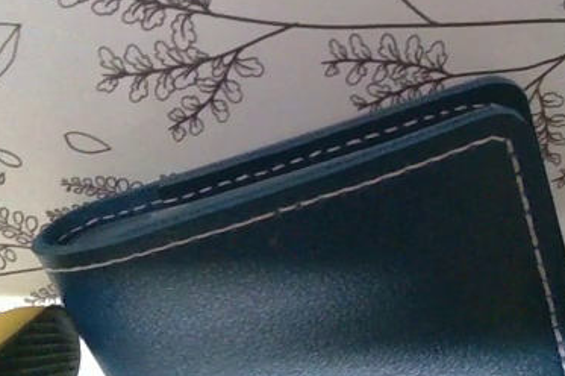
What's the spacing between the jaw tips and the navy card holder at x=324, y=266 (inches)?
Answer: It's 0.7 in.
